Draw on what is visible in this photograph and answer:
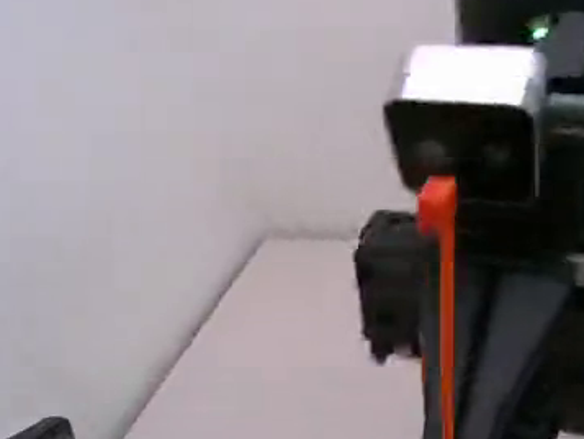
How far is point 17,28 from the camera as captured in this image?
622mm

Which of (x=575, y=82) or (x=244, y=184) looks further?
(x=244, y=184)

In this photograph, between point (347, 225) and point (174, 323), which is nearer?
point (174, 323)

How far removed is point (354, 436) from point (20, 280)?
35.5 cm

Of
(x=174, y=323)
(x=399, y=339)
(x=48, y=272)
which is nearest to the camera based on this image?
(x=399, y=339)

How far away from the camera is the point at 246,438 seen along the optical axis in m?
0.694

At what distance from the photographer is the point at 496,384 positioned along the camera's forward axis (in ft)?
0.532

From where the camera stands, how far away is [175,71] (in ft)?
2.834

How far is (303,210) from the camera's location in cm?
106.1

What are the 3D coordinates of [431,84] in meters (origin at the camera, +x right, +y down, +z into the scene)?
(0.037, -0.036, 0.166)

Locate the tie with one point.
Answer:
(447, 325)

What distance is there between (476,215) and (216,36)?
2.721 ft

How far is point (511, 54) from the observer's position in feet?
0.525

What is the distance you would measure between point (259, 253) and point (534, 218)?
0.879m

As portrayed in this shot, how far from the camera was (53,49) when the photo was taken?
2.176 ft

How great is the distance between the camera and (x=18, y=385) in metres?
0.621

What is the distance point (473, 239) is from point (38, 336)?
1.778ft

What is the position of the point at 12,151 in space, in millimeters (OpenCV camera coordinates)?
(-249, -61, 617)
